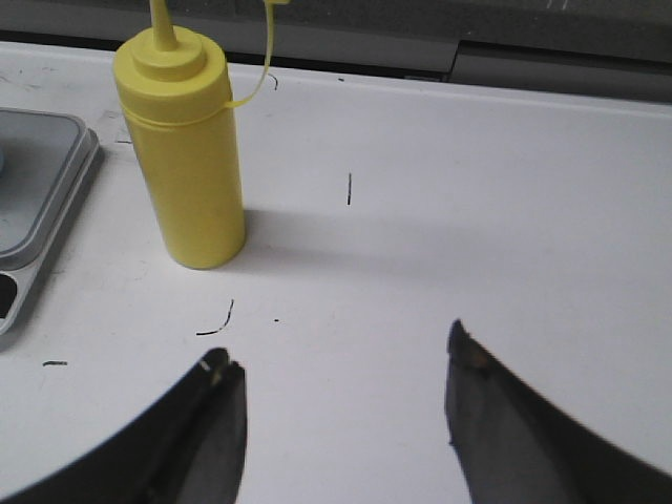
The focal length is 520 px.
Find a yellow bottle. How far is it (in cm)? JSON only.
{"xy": [171, 74], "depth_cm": 27.1}
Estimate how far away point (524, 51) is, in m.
0.543
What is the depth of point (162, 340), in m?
0.362
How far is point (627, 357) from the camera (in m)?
0.382
